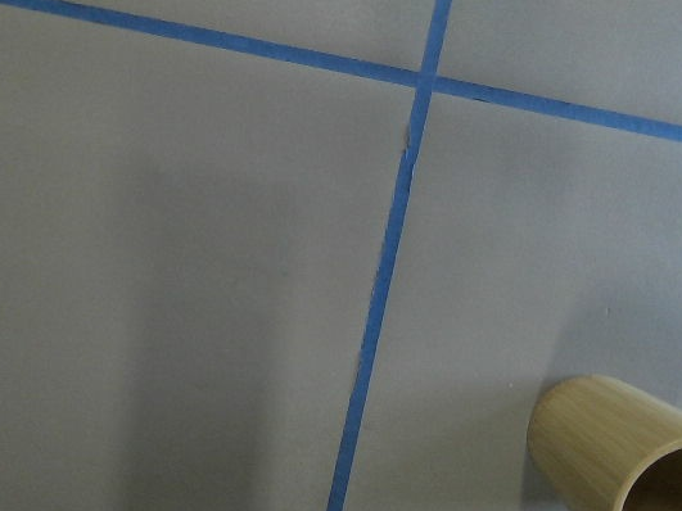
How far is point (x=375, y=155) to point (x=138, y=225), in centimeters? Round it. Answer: about 16 centimeters
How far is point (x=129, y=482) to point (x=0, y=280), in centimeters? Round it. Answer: about 15 centimeters
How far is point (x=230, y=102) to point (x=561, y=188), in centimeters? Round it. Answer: about 22 centimeters
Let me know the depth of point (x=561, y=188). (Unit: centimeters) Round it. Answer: about 38 centimeters
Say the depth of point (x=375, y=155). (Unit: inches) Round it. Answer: about 15 inches
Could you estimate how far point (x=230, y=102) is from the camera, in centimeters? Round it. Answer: about 38 centimeters
